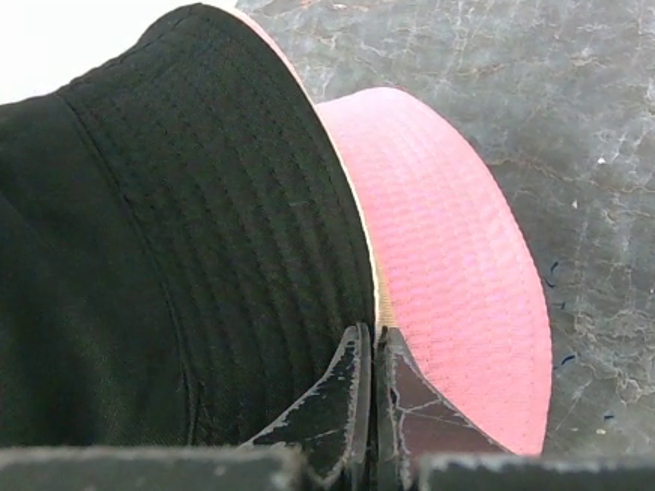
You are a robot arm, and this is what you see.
Please tell me the depth of pixel (595, 470) as seen from the camera. [centimetres] No need to be exact. Leave out the unit.
3
From this vantage point, how far off is pixel (516, 173)? [centimetres] No need to be exact. Leave out the unit.
31
Check the photo: how much farther is pixel (507, 107) than pixel (475, 271)? [centimetres] No need to be exact. Leave out the unit.
16
At what distance from the camera does pixel (425, 141) appear? [centimetres] No need to be exact. Leave out the unit.
18
What's the distance to pixel (132, 392) from the camera position? [centimetres] No need to be exact. Leave out the unit.
12
what is distance of pixel (507, 394) to the camera
[centimetres] No need to be exact. Leave out the unit.
15
